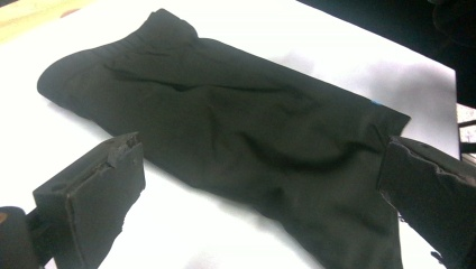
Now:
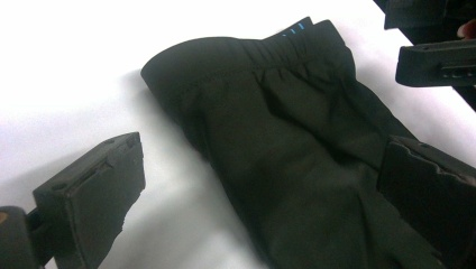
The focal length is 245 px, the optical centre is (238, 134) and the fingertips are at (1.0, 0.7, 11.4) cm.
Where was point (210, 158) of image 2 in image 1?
[91, 117]
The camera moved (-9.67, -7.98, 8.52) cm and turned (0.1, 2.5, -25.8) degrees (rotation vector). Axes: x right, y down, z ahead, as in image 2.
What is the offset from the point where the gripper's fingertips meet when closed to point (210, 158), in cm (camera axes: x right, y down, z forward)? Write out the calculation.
Same point in image 1: (91, 117)
Lens distortion: small
With the camera's turn undone = (91, 117) rotated by (-0.1, -2.5, 25.8) degrees = (99, 51)
Disparity in x = 99 − 210 = -111 px
Pixels from centre = 99 − 238 = -139 px
Depth = (focal length × move right − pixels from centre × move ahead) ÷ disparity = (245 × (-9.67) − (-139) × 8.52) ÷ (-111) = (-2369.15 − (-1184.28)) ÷ (-111) = -1184.87 ÷ (-111) = 10.7 cm
Right of the camera = (x − centre x) × depth ÷ focal length = (210 − 238) × 10.7 ÷ 245 = -1.2 cm
Down from the camera = (y − centre y) × depth ÷ focal length = (158 − 134) × 10.7 ÷ 245 = 1.0 cm
From the fingertips = (right, down, depth) − fingertips = (-1.2, 1.0, 10.7) − (1.0, 0.7, 11.4) = (-2.2, 0.3, -0.7) cm
Is that point where the fingertips would close? maybe
